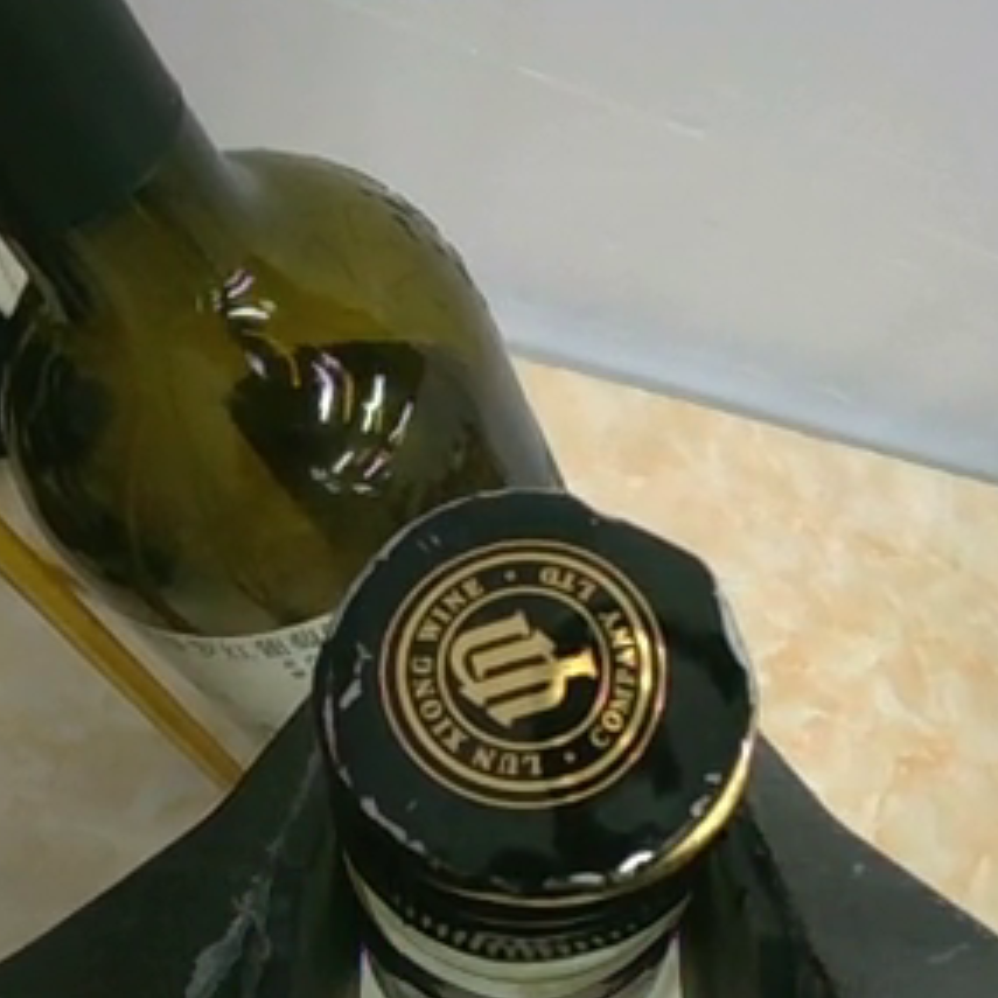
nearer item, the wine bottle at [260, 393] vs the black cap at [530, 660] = the black cap
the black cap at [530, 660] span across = 3 centimeters
